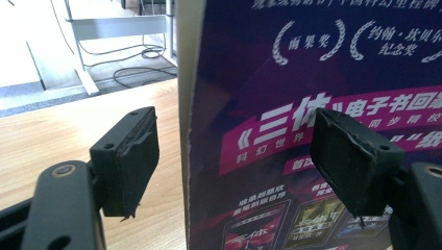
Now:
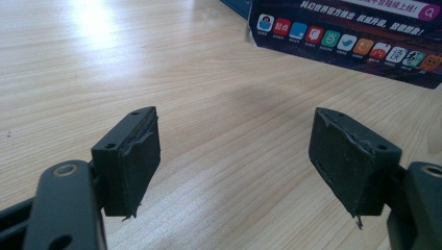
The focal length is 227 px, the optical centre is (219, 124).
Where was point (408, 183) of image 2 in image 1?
on the gripper
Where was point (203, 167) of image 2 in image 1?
out of view
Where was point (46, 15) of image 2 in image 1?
[52, 141]
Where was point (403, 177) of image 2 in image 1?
on the gripper
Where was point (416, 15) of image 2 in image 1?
hidden
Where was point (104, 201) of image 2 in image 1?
on the gripper
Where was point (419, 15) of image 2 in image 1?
hidden
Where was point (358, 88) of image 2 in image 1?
hidden
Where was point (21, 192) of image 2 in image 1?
out of view
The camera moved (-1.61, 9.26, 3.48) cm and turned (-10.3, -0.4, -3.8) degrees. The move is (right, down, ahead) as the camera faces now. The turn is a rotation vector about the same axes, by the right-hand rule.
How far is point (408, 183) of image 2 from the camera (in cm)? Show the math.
Match in image 1: it moves with the camera, so can't triangulate
Estimated depth ≈ 6.4 cm
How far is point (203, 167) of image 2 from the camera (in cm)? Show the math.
Match in image 1: out of view, so can't triangulate
Estimated depth ≈ 18.2 cm
